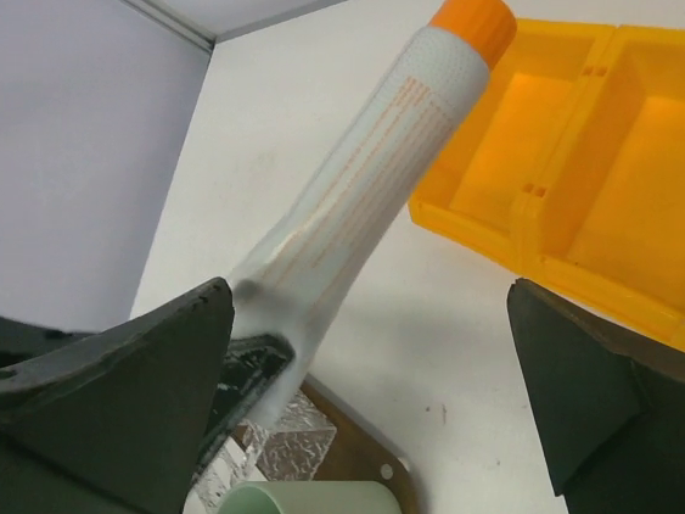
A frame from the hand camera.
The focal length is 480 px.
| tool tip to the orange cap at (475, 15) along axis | 6.8 cm. |
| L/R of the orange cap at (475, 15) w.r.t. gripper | Right. |
